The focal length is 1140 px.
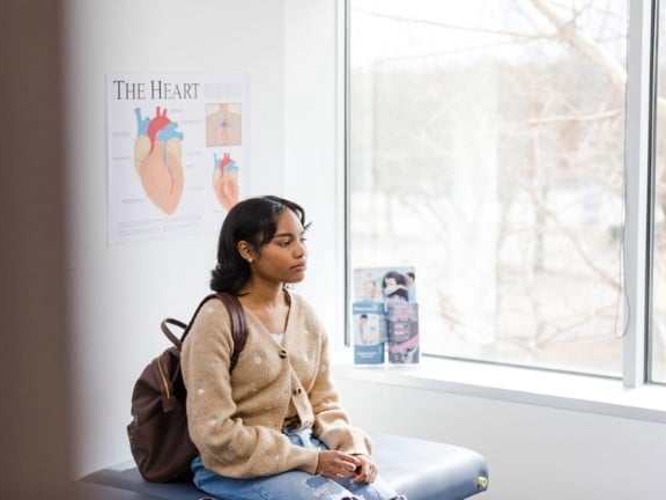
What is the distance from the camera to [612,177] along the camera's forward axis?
123 inches

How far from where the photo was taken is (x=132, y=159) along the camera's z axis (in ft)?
9.23

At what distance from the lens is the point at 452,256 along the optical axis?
343 centimetres

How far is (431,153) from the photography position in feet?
11.3

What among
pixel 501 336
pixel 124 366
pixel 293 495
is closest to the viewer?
pixel 293 495

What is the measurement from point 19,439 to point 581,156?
6.27 ft

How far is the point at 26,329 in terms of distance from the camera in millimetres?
1638

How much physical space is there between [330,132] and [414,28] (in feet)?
1.33

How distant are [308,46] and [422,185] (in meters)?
0.54

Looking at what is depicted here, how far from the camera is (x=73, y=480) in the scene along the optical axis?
262cm

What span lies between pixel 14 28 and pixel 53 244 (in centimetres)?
64

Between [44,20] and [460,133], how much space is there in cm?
214

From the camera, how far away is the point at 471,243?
3.39 meters

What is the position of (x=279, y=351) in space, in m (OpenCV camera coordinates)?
(-0.12, 0.22, 2.47)

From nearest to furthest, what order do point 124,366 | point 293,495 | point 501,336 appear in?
point 293,495, point 124,366, point 501,336

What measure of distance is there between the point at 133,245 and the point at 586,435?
1276 millimetres

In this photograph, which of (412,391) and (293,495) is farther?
(412,391)

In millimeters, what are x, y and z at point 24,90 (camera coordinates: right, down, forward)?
(-401, -207, 1490)

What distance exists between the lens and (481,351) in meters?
3.40

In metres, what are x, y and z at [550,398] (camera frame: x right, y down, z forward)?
(0.58, 0.40, 3.04)

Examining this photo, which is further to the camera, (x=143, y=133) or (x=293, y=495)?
(x=143, y=133)

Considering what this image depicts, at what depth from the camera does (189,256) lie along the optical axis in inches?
119

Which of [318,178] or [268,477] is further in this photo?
[318,178]
